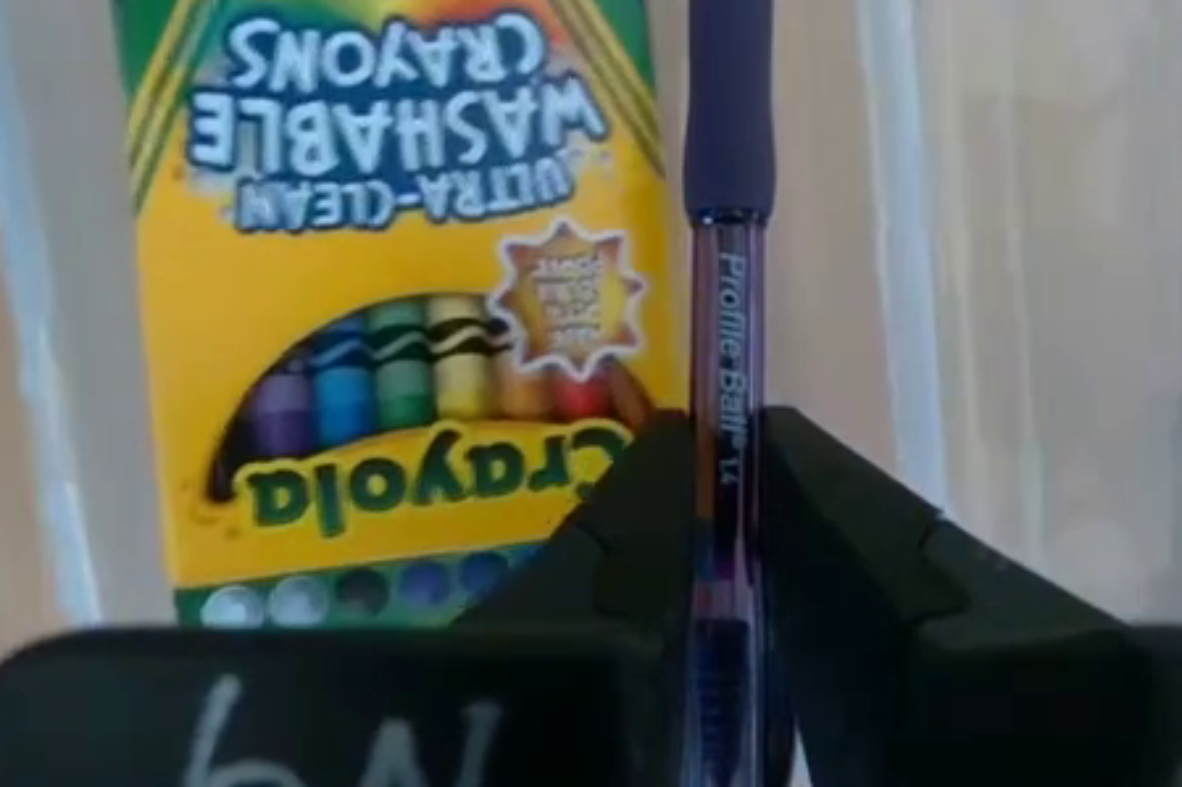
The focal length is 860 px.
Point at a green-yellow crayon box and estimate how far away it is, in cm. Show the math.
Position in the image: (380, 9)
Endpoints: (138, 249), (664, 198)
Apparent size = √((664 − 138)² + (249 − 198)²) = 528 px
Physical size ≈ 6.9 cm
Depth = focal length × physical size ÷ apparent size = 860 × 6.9 ÷ 528 = 11.2 cm
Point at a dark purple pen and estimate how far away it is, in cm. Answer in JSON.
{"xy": [730, 25], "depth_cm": 10.7}
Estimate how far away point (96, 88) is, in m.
0.14
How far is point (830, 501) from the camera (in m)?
0.08
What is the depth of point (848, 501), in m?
0.08
